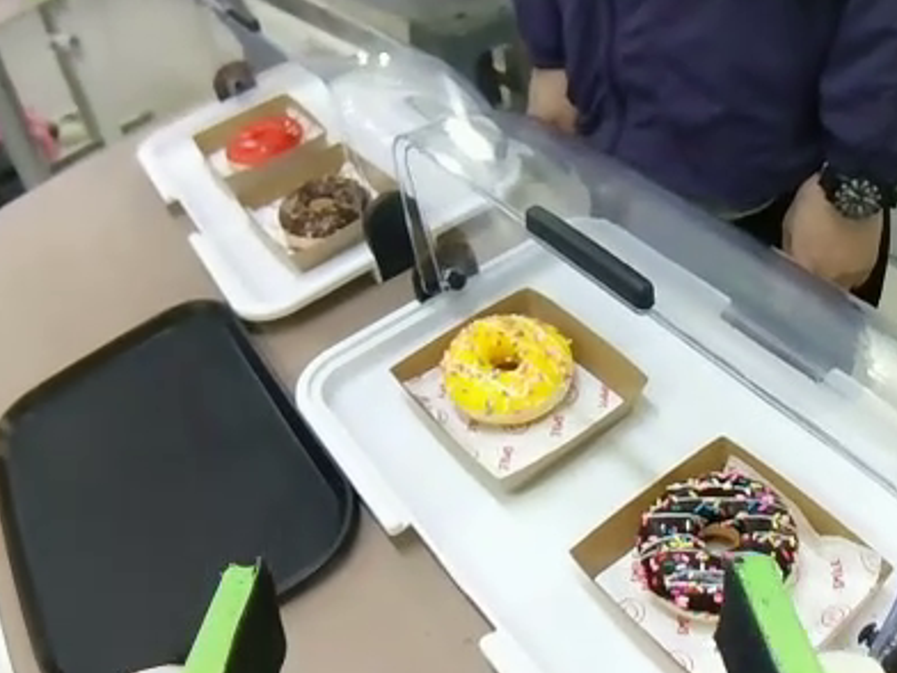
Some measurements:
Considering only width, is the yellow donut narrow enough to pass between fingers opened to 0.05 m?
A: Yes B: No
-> B
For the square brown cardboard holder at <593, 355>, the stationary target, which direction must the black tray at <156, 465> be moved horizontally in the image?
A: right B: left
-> A
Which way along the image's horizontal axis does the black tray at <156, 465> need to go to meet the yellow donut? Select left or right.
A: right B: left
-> A
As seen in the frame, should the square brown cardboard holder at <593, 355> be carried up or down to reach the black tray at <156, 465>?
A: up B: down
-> B
